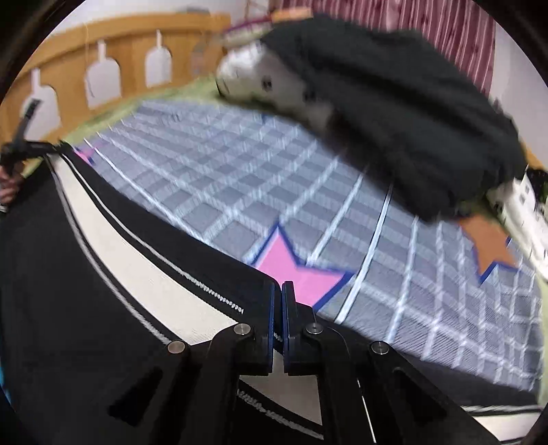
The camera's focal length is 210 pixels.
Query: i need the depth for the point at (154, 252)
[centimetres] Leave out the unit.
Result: 13.4
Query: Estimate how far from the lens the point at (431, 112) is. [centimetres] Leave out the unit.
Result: 19.2
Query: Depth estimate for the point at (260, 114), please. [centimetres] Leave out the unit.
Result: 34.2
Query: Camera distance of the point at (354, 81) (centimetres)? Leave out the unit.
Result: 23.3
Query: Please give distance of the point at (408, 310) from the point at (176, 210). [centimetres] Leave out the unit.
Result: 22.6
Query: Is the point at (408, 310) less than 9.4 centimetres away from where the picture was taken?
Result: no
